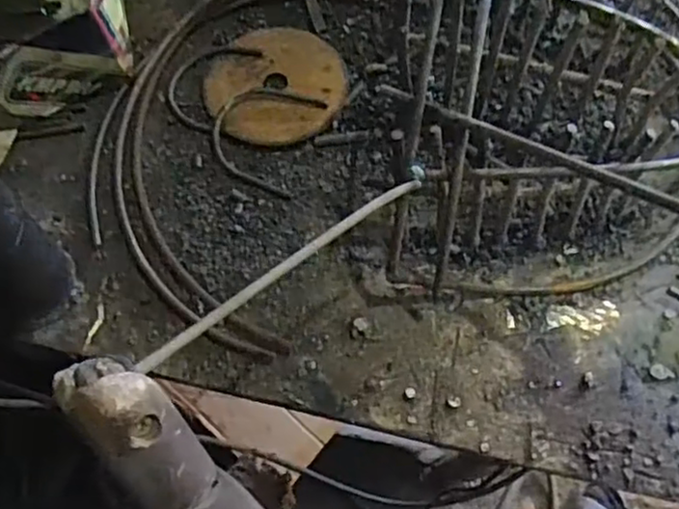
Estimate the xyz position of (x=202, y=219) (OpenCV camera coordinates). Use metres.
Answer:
(-0.080, -0.021, 0.398)

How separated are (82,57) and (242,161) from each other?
4.29 inches

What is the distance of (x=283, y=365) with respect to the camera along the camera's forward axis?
36.4 centimetres

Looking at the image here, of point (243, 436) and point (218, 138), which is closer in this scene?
point (218, 138)

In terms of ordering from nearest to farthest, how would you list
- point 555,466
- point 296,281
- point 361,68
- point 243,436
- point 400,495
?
point 555,466 < point 296,281 < point 361,68 < point 243,436 < point 400,495

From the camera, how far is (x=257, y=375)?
0.36m

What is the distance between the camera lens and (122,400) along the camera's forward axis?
0.637 ft

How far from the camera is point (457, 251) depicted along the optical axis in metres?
0.39

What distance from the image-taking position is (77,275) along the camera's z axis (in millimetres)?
383

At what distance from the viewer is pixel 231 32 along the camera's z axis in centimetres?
44.6

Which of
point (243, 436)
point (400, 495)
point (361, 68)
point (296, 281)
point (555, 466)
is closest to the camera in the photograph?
point (555, 466)

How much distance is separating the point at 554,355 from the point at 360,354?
0.10 metres

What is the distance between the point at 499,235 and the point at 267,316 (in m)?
0.14

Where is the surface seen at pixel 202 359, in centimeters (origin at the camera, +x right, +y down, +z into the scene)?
(-7.4, 5.6, 36.8)

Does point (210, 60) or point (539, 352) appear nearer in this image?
point (539, 352)

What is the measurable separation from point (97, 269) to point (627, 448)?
0.30m

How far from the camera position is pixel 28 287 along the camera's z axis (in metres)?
0.35

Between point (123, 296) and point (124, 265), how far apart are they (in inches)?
0.71

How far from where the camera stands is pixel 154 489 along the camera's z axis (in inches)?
8.07

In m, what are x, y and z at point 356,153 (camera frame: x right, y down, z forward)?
(0.010, -0.061, 0.416)

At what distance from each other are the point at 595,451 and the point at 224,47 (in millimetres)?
325

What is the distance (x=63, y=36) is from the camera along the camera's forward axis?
38.1 centimetres

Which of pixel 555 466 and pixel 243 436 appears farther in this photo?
pixel 243 436
